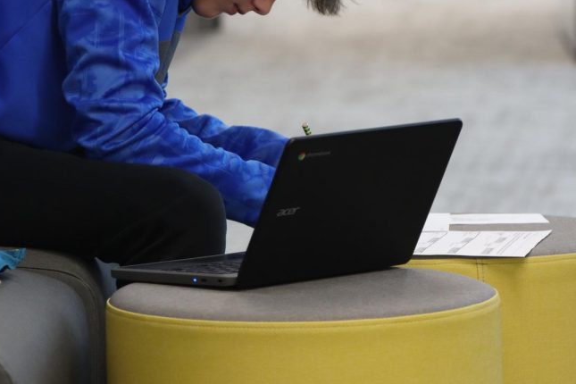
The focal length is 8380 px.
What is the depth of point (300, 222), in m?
9.553
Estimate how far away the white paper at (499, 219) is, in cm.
995.0
